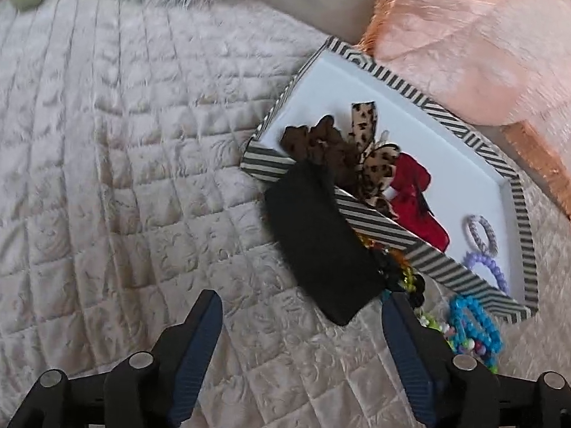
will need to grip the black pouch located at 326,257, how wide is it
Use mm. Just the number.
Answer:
47
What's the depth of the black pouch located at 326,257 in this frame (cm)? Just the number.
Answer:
20.3
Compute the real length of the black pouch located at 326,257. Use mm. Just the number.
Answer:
102
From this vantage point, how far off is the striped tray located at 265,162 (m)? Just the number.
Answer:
0.232
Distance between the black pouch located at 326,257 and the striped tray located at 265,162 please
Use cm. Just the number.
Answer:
8.3
